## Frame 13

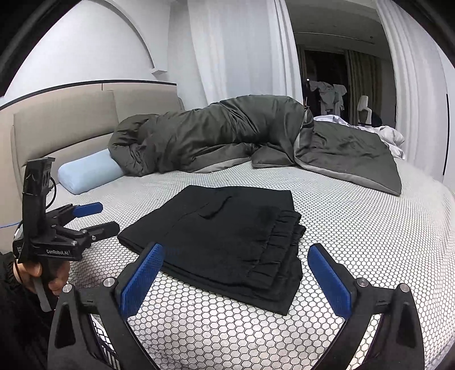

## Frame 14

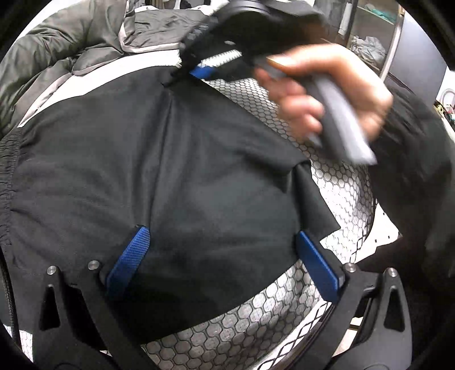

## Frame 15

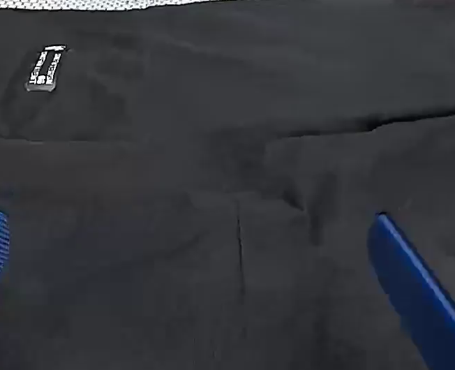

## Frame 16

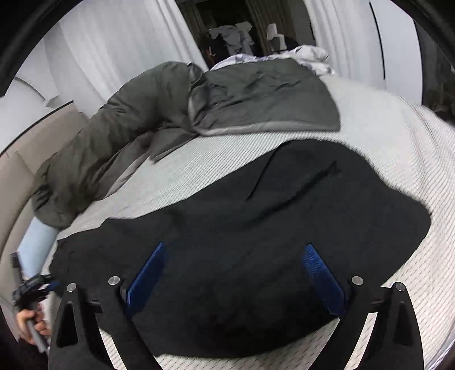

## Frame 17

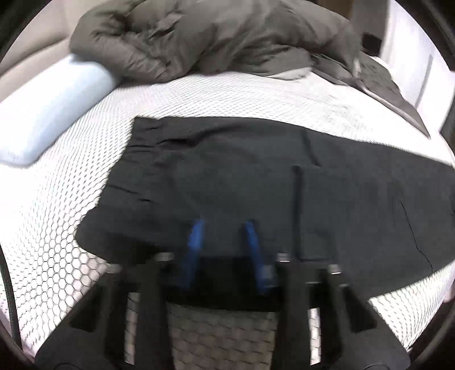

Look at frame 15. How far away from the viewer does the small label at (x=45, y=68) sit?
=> Roughly 12.1 in from the viewpoint.
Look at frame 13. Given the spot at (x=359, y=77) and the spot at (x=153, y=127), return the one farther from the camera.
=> The spot at (x=359, y=77), by depth.
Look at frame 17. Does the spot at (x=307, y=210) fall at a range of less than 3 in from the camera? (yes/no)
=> no
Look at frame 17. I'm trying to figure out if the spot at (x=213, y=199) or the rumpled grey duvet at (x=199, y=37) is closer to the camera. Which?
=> Going with the spot at (x=213, y=199).
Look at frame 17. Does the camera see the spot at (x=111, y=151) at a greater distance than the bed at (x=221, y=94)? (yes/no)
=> no
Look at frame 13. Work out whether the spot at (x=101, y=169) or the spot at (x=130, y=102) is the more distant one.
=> The spot at (x=130, y=102) lies farther out.
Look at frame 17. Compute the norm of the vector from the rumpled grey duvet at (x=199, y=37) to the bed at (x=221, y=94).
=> It comes to 7.4 in.
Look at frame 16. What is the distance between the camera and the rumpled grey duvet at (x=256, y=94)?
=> 21.3 in, roughly.
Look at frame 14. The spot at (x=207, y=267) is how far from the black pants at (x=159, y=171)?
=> About 3.0 in.
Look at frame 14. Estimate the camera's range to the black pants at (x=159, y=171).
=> Somewhere near 4.9 in.
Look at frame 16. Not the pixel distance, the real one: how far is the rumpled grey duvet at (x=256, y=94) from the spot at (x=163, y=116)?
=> Around 14.8 in.
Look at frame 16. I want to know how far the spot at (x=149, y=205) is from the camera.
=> The depth is 15.3 in.
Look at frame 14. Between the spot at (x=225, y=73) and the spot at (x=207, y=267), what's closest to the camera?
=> Going with the spot at (x=207, y=267).
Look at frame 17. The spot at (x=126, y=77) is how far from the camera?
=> It's 15.6 in away.
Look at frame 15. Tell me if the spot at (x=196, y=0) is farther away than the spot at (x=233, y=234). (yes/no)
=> yes
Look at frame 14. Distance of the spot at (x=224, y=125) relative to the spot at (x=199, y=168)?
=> 1.9 in or so.
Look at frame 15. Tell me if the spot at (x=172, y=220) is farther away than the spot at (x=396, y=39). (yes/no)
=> no
